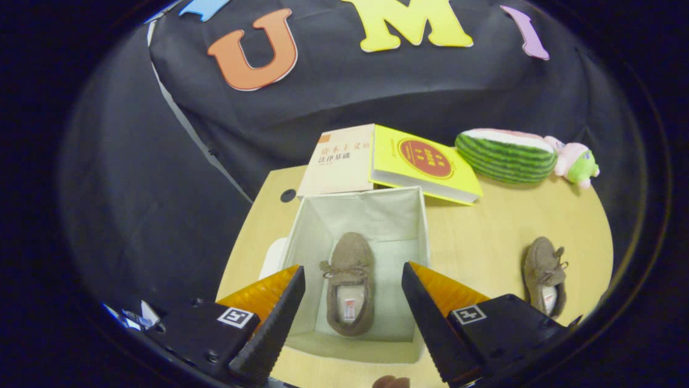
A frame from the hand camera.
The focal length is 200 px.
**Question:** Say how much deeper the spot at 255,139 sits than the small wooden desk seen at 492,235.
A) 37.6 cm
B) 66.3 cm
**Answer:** A

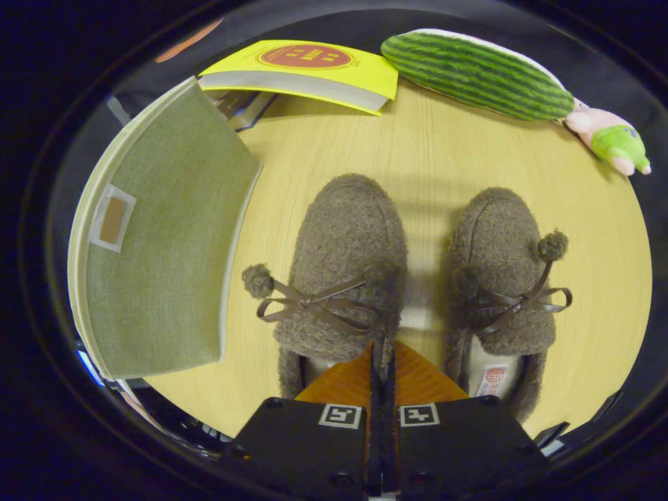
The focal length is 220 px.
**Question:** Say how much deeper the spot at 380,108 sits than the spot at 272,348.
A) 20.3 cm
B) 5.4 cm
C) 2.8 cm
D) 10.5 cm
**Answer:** B

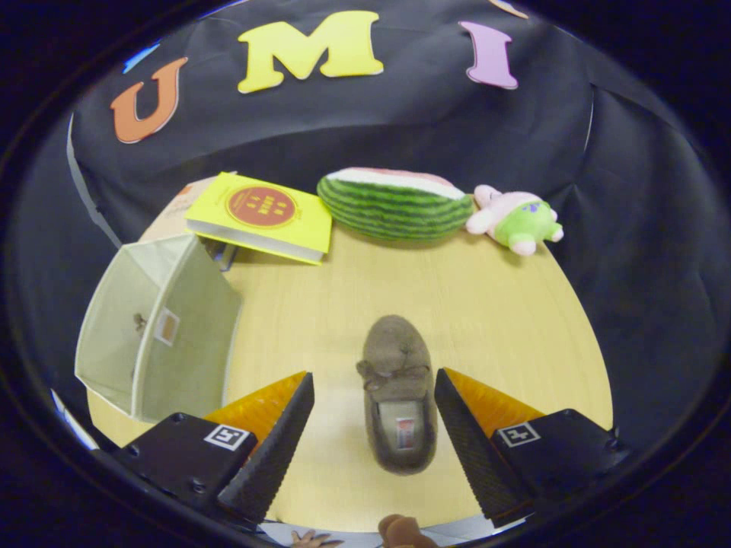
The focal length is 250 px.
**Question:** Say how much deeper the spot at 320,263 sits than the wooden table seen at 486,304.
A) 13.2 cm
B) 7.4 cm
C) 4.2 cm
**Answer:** B

